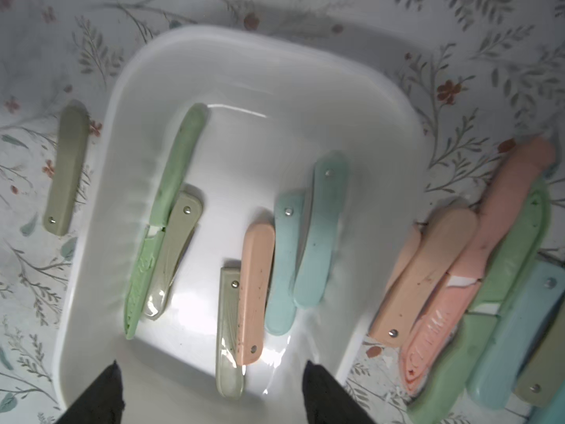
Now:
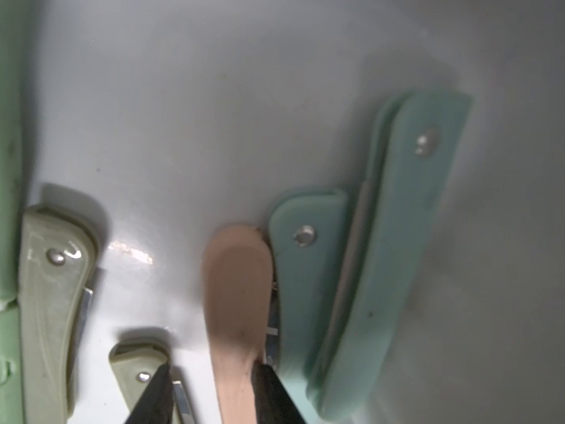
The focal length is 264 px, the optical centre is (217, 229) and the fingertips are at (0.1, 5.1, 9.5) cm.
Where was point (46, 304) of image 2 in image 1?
[176, 231]
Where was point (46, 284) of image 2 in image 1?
[179, 222]
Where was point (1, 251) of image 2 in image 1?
[168, 204]
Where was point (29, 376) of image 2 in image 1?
[157, 270]
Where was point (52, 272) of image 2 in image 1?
[183, 216]
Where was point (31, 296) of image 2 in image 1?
[171, 227]
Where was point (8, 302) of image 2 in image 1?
[162, 227]
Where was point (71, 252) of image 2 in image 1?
[193, 209]
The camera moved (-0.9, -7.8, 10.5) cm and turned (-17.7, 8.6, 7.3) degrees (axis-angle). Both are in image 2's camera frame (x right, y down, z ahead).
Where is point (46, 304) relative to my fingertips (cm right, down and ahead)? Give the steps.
Same point in image 1: (176, 231)
Lens distortion: small
Corrected for the turn = (176, 231) rotated by (17.7, -8.6, -7.3) degrees = (126, 154)
Disparity in y = 154 - 304 = -150 px
Pixels from centre = 154 - 229 = -75 px
Depth = (focal length * move down - pixels from centre * move ahead) / disparity = (264 * (-7.8) - (-75) * 10.5) / (-150) = (-2059.2 - (-787.5)) / (-150) = -1271.7 / (-150) = 8.5 cm
Right of the camera ≈ -5.5 cm
Down from the camera ≈ 2.2 cm
Offset = (right, down, depth) - fingertips = (-5.5, 2.2, 8.5) - (0.1, 5.1, 9.5) = (-5.6, -2.9, -1.0) cm
Between the fingers? no
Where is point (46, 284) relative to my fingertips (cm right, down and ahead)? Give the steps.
Same point in image 1: (179, 222)
Lens distortion: small
Corrected for the turn = (179, 222) rotated by (17.7, -8.6, -7.3) degrees = (128, 143)
Disparity in y = 143 - 284 = -141 px
Pixels from centre = 143 - 229 = -86 px
Depth = (focal length * move down - pixels from centre * move ahead) / disparity = (264 * (-7.8) - (-86) * 10.5) / (-141) = (-2059.2 - (-903)) / (-141) = -1156.2 / (-141) = 8.2 cm
Right of the camera = (x - centre x) * depth / focal length = (46 - 217) * 8.2 / 264 = -5.3 cm
Down from the camera = (y - centre y) * depth / focal length = (284 - 229) * 8.2 / 264 = 1.7 cm
Offset = (right, down, depth) - fingertips = (-5.3, 1.7, 8.2) - (0.1, 5.1, 9.5) = (-5.4, -3.4, -1.3) cm
Between the fingers? no
